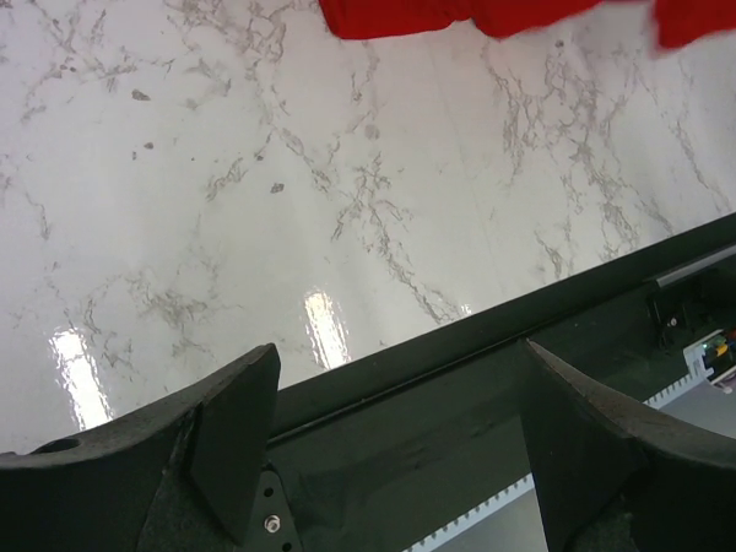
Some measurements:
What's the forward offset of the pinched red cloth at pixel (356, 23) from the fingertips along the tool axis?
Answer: 33.0 centimeters
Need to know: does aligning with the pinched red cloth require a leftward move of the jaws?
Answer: yep
